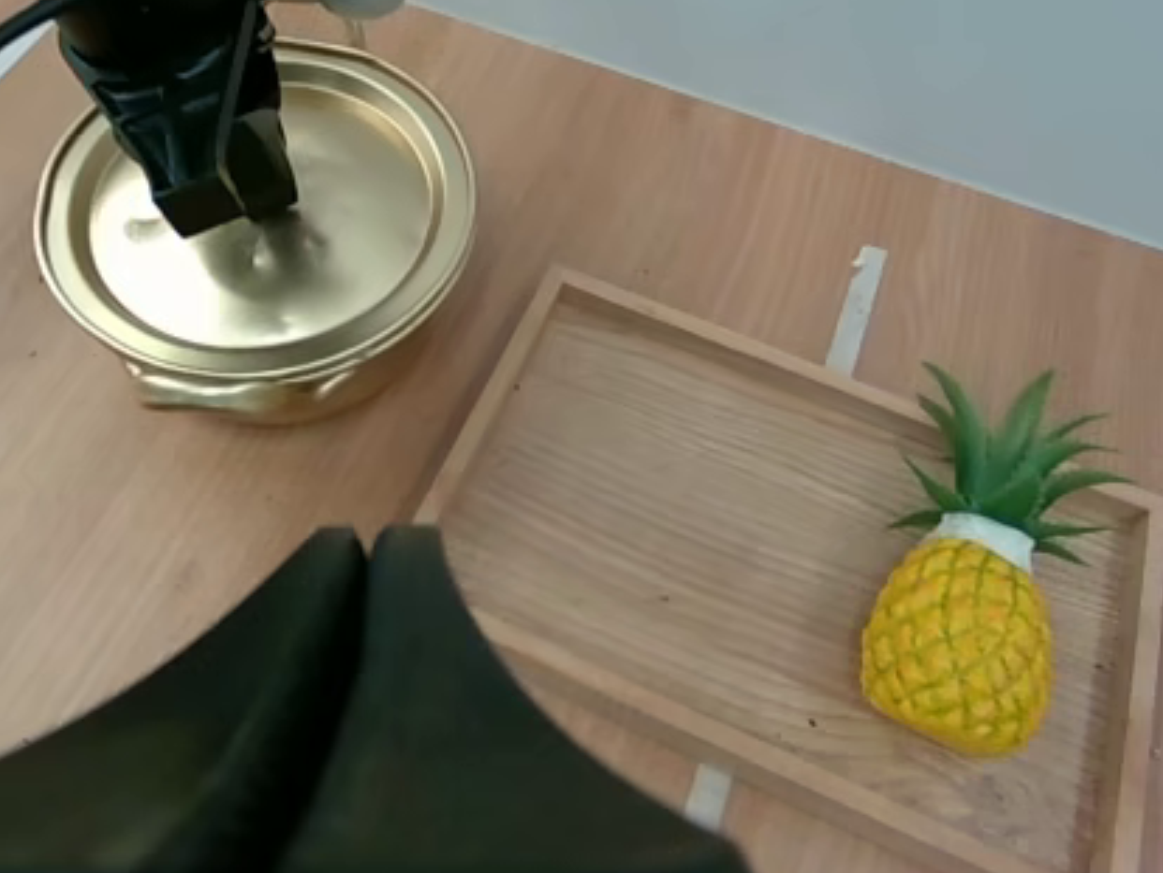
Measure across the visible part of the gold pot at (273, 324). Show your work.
True span ~ 16.1 cm
Opposite edges: (75, 316), (470, 162)
Apparent span = sqrt((470 - 75)**2 + (316 - 162)**2) = 424 px
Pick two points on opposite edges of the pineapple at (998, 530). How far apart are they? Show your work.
True span ~ 12.8 cm
Opposite edges: (947, 745), (1035, 380)
Apparent span = sqrt((1035 - 947)**2 + (745 - 380)**2) = 375 px
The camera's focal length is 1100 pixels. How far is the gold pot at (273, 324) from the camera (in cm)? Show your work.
Depth = focal length * true span / apparent span = 1100 * 16.1 / 424 = 41.8 cm
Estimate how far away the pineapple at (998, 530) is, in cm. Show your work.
Depth = focal length * true span / apparent span = 1100 * 12.8 / 375 = 37.5 cm
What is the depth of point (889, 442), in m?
0.45
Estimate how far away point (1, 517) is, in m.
0.42
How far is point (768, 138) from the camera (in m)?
0.55
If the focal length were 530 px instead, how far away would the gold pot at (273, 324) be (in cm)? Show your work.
Depth = focal length * true span / apparent span = 530 * 16.1 / 424 = 20.1 cm
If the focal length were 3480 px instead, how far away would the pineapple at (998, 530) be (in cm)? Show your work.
Depth = focal length * true span / apparent span = 3480 * 12.8 / 375 = 118.8 cm
